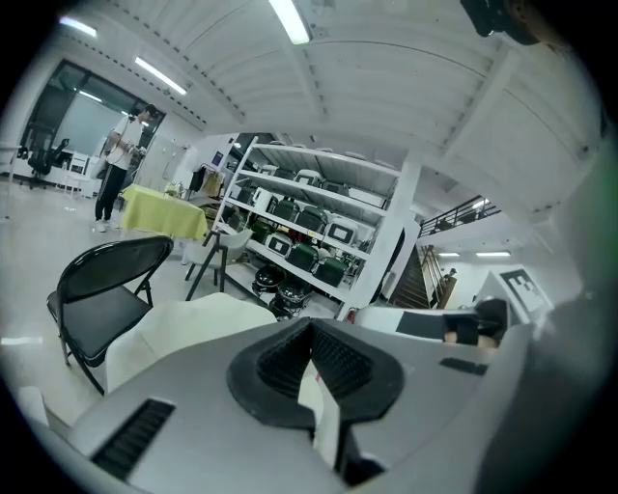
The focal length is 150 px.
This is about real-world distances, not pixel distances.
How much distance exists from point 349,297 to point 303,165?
1798mm

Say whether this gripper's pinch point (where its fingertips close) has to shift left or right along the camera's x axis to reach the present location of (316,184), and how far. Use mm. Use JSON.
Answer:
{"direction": "right", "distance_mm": 82}

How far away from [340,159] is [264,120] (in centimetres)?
226.5

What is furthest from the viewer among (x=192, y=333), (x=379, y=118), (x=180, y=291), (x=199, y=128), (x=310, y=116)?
(x=199, y=128)

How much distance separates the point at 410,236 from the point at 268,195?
11.069 feet

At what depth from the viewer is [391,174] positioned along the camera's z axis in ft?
3.997

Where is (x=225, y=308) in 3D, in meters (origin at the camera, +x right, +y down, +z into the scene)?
(-0.401, 0.296, 0.621)

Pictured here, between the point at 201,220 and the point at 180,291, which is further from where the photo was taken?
the point at 201,220

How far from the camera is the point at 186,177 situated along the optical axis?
322.2 centimetres

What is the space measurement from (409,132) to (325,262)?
2226 millimetres

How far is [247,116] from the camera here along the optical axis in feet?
7.947

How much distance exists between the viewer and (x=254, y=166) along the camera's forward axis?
5.722 meters

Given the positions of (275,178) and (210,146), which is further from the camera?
(210,146)

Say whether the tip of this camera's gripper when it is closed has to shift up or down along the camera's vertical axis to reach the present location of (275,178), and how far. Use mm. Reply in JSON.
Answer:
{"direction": "up", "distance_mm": 850}

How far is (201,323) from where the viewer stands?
0.512m

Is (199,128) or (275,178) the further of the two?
(199,128)

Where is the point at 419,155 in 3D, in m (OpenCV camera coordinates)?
(1.521, -1.257, 1.517)

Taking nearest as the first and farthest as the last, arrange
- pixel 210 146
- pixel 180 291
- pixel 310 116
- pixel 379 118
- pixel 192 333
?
pixel 192 333 < pixel 180 291 < pixel 379 118 < pixel 310 116 < pixel 210 146

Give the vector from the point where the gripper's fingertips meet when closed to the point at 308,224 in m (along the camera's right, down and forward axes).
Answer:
(-0.007, -0.293, 1.392)

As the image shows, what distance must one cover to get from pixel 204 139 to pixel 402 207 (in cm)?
548.7

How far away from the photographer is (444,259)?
14.617 feet

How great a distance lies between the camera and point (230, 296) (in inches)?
26.70

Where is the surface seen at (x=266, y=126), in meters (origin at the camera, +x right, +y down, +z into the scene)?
(-0.849, -2.421, 2.375)

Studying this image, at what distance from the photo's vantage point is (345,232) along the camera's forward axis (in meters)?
1.413

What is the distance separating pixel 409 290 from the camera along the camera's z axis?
12.360 feet

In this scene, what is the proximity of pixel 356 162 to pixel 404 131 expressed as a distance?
124.7cm

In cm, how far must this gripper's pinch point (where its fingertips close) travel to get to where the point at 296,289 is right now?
156.2
